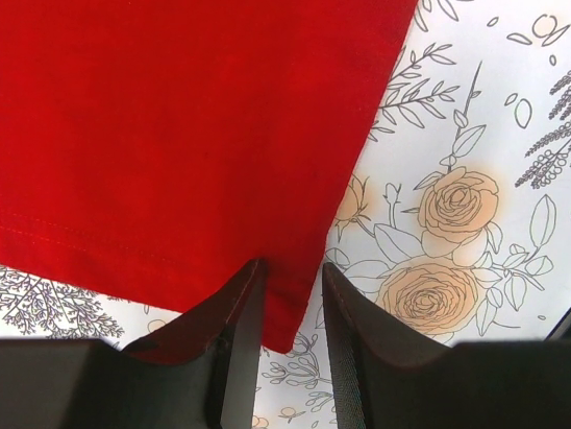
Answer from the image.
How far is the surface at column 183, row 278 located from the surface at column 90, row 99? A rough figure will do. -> approx. 0.07 meters
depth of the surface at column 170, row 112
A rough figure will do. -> approx. 0.12 meters
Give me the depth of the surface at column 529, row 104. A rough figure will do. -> approx. 0.12 meters
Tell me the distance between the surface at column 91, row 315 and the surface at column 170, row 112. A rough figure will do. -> approx. 0.10 meters
